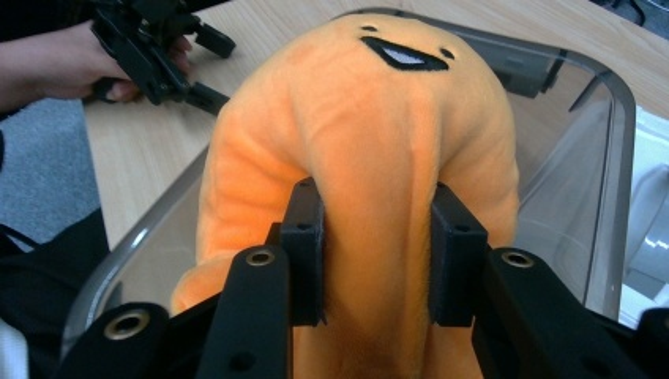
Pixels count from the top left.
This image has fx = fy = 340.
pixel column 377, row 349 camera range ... 9.1 cm
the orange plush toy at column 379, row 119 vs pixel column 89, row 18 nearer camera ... the orange plush toy at column 379, row 119
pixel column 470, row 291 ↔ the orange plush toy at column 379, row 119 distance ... 4.5 cm
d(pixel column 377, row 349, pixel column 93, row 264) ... 31.5 cm
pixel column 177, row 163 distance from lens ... 31.6 cm
